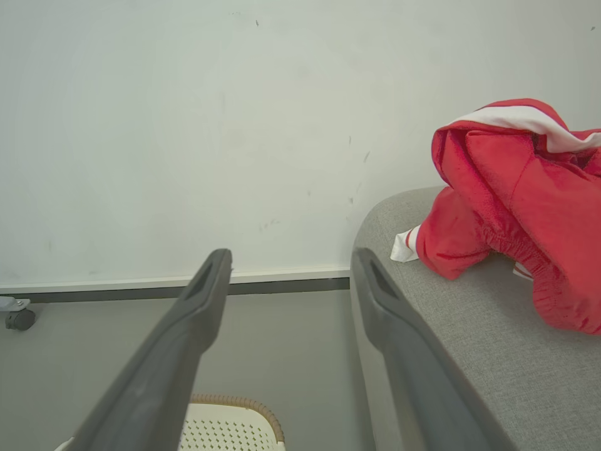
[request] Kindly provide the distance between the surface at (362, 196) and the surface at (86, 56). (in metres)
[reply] Around 0.578 m
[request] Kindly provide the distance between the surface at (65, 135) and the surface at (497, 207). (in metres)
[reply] Around 0.769 m
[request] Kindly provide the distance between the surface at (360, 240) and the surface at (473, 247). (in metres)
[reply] Around 0.241 m
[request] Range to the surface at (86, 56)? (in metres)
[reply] Around 0.561 m
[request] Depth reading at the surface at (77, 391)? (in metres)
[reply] Around 0.614 m
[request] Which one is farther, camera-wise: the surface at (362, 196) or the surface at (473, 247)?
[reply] The surface at (362, 196)
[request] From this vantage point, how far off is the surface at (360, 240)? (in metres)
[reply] Around 0.508 m
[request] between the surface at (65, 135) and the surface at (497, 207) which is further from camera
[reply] The surface at (65, 135)
